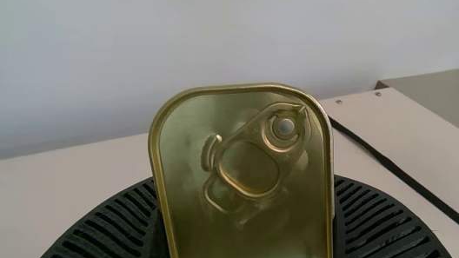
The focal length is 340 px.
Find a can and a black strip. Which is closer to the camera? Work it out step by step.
Can: pixel (240, 153), depth: about 9.9 cm
Black strip: pixel (389, 164), depth: about 53.9 cm
Comparison: 9.9 < 53.9
Closer to the camera: can
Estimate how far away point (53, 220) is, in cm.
32.6
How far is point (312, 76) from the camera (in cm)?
66.5
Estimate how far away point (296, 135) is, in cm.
9.8
